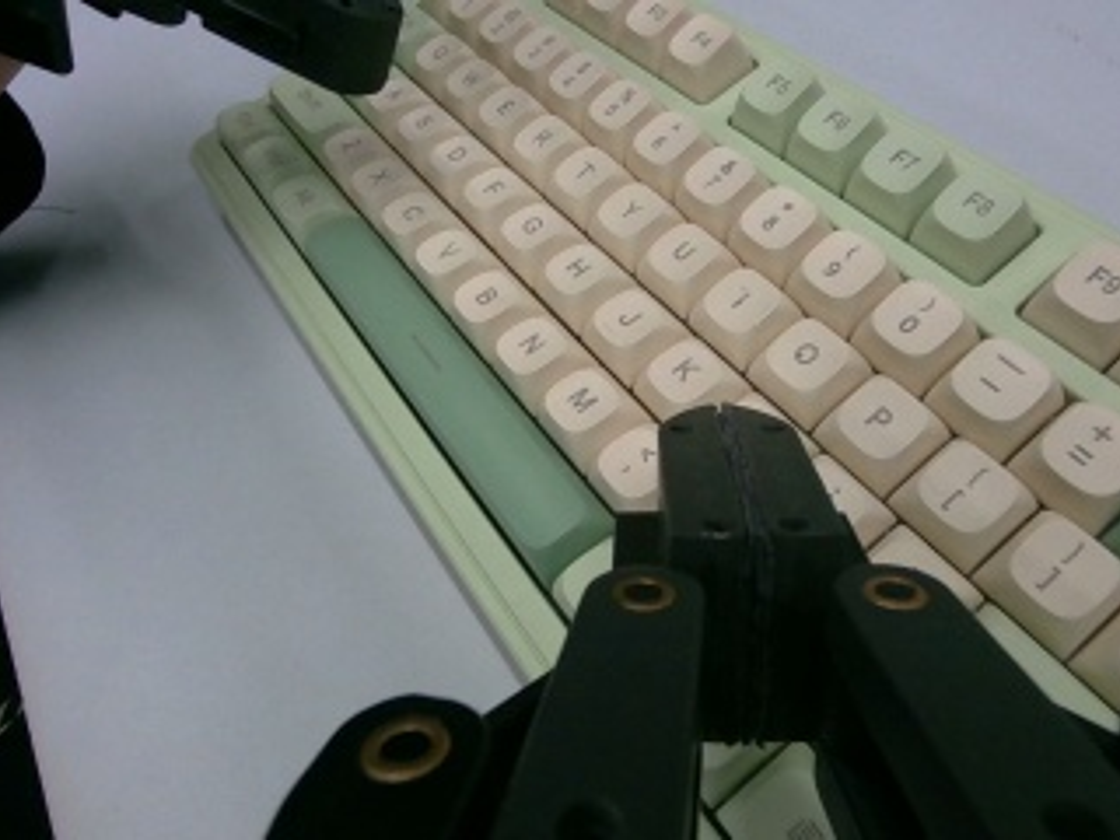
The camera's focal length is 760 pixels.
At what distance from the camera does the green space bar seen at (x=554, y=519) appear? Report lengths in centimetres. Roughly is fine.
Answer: 14 cm
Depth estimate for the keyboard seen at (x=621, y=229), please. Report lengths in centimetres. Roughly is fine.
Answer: 17 cm
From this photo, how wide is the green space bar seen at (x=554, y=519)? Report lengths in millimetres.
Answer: 17 mm
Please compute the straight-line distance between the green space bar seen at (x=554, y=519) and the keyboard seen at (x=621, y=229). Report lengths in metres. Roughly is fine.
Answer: 0.07 m
